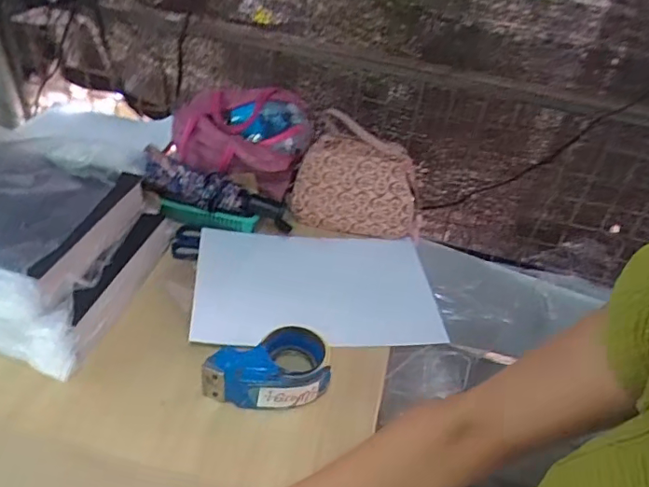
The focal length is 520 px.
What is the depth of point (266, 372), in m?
0.654
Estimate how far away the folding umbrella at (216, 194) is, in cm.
89.3
